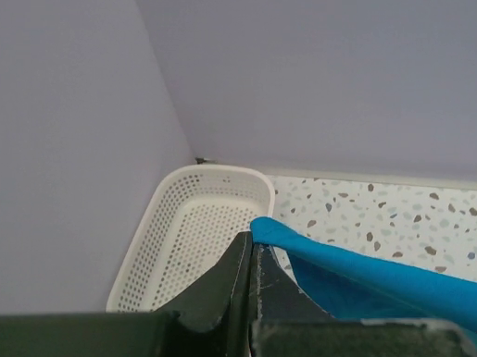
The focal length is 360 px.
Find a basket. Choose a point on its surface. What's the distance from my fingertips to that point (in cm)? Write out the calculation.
Where the fingertips would meet: at (253, 240), depth ~ 14.8 cm
Basket: at (203, 204), depth ~ 77.8 cm
Forward = object depth - fingertip depth = 77.8 - 14.8 = 63.0 cm
Right of the fingertips ~ -14.3 cm
Down from the fingertips ~ 2.8 cm
Distance = sqrt(forward**2 + right**2 + down**2) = sqrt(63.0**2 + (-14.3)**2 + 2.8**2) = 64.7 cm
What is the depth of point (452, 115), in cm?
64.7
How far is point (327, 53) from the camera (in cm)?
59.8
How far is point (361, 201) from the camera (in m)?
0.75
